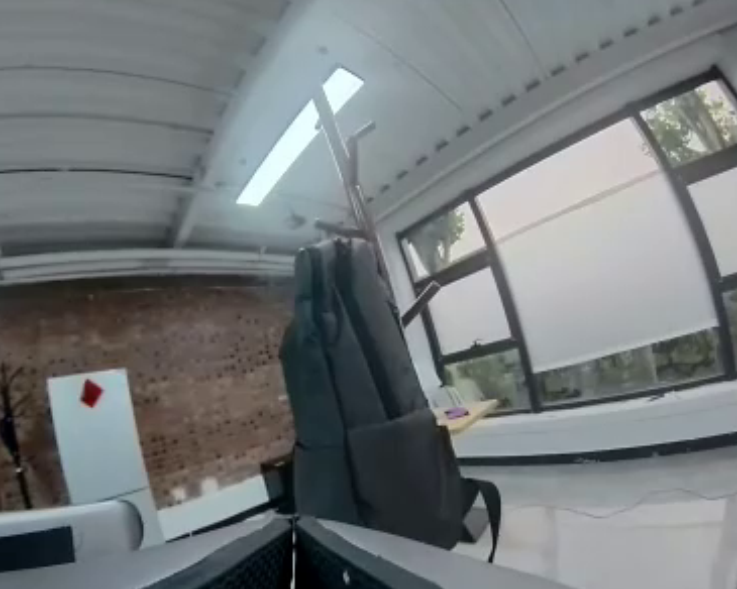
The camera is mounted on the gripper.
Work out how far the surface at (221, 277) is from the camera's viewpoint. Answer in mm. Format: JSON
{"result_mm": 3059}
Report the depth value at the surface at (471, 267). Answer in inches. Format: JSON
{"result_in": 121.8}
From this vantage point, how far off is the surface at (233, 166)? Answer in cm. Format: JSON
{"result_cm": 222.1}
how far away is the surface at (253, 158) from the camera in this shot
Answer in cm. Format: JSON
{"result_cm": 224.0}
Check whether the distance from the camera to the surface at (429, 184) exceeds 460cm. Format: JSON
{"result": false}
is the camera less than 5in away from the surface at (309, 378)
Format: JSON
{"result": false}
